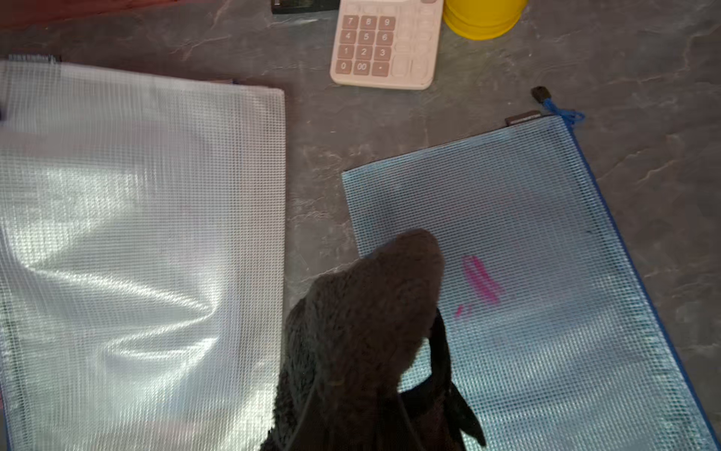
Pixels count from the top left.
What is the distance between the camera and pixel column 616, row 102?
roughly 26 centimeters
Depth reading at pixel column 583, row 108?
roughly 27 centimeters
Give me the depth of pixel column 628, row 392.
roughly 21 centimeters
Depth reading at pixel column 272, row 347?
roughly 25 centimeters
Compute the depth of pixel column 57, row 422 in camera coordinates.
roughly 26 centimeters
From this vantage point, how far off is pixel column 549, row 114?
roughly 27 centimeters
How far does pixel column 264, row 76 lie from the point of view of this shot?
roughly 32 centimeters
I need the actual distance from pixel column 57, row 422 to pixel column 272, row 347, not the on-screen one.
roughly 24 centimeters
